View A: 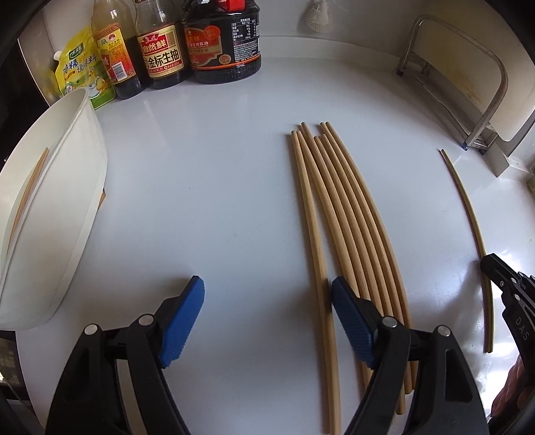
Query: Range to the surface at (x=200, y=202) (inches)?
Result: 5.8in
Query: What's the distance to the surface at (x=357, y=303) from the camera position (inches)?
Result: 3.3in
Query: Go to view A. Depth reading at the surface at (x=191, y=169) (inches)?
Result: 6.3in
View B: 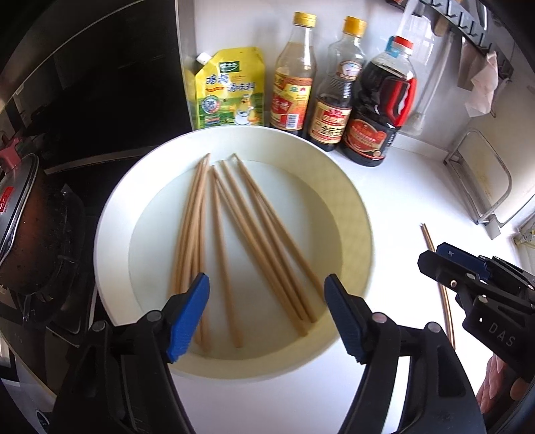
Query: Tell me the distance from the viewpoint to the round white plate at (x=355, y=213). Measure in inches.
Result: 8.4in
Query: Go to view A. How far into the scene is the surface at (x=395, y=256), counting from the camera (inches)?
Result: 5.0in
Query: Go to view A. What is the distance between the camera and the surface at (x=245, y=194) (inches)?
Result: 5.9in
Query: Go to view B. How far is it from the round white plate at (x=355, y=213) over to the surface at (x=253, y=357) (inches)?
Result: 7.2in
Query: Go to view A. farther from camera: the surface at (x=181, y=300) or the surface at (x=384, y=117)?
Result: the surface at (x=384, y=117)
